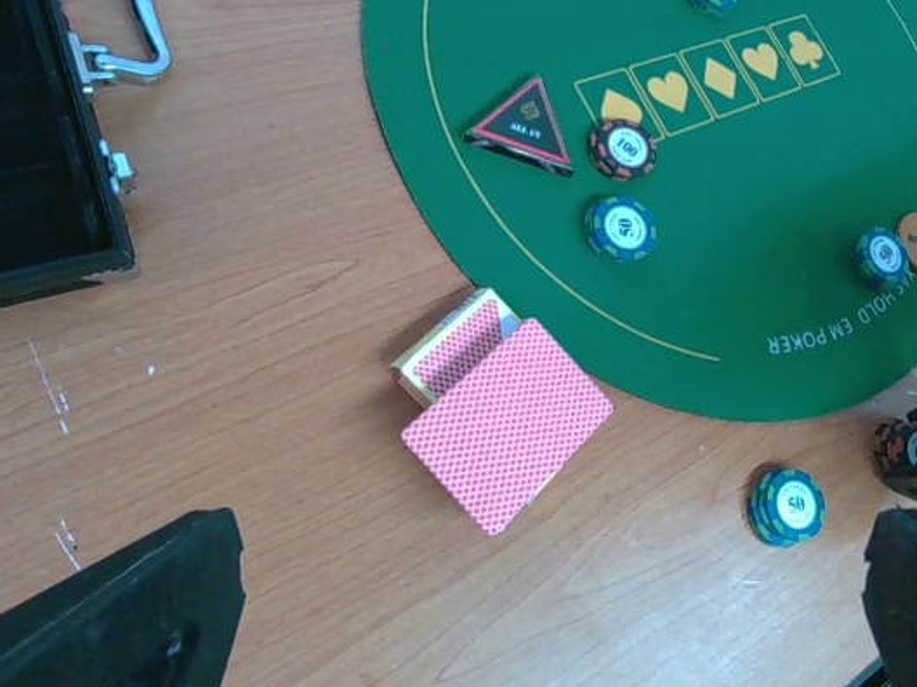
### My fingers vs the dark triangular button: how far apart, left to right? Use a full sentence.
Laterally, the dark triangular button lies away from the gripper tips by 21 millimeters left.

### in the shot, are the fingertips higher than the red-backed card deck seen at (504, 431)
No.

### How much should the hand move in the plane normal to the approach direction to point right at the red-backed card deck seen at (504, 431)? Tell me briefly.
Go 23 millimeters left and 118 millimeters down.

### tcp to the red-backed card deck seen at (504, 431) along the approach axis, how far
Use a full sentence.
The axial distance from the jaws to the red-backed card deck seen at (504, 431) is 198 millimeters.

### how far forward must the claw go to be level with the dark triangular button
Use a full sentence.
In the gripper's forward direction, the gap from the tips to the dark triangular button measures 334 millimeters.

